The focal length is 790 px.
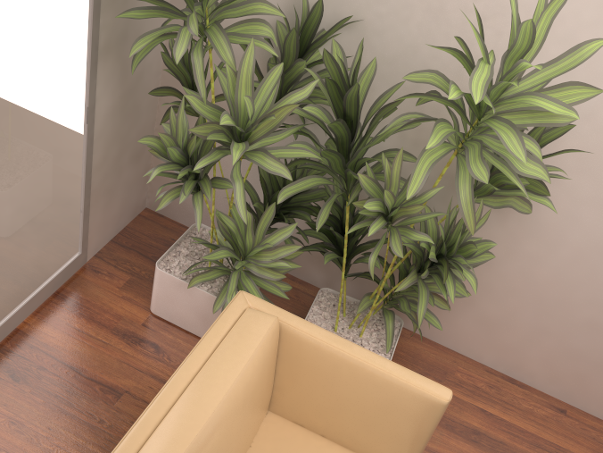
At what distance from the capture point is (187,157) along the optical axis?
10.4ft

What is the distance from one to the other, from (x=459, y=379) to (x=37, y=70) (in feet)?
8.09

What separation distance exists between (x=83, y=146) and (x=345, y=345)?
4.97 ft

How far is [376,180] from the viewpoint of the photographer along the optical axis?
2.94m

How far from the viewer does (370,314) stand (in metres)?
3.53

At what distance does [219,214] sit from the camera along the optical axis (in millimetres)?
3232

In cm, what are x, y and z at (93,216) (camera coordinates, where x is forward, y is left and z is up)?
(387, 104, 5)

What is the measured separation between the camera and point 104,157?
3.73 meters

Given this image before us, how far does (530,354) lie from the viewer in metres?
3.94

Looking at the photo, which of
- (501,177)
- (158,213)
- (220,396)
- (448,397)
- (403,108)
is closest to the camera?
(220,396)

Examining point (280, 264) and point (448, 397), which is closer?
point (448, 397)

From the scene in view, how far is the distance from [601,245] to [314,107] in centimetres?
143

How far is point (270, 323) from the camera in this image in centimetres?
279

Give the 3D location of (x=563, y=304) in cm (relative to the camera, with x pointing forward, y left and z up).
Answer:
(372, -120, -36)

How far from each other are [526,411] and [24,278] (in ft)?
8.11

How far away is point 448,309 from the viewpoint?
374 cm

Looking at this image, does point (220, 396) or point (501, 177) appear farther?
point (501, 177)

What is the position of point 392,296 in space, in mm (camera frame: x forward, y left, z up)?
(3641, -412, -320)

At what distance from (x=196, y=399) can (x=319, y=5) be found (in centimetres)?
170

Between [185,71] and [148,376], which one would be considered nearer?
[185,71]

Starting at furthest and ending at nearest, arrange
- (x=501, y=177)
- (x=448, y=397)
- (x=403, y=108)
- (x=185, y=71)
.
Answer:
(x=403, y=108) → (x=185, y=71) → (x=501, y=177) → (x=448, y=397)

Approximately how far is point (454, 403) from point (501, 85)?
1.91 meters

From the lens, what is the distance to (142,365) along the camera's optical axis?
3574mm
